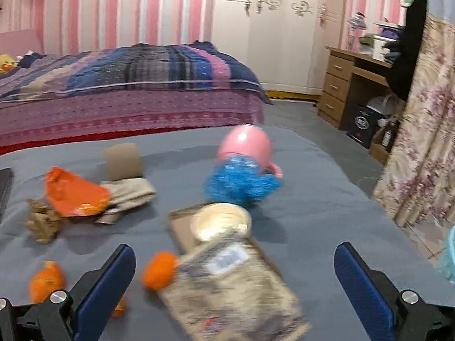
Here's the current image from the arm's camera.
Can you tell me which is farther away, the blue pompom seen at (236, 182) or the pink mug seen at (245, 140)?
pink mug
Tell me the width of the blue pompom seen at (236, 182) in the real world. (in cm)
6.6
If I'm looking through this camera, how far away is the cardboard tube seen at (122, 159)? (in cm)
32.8
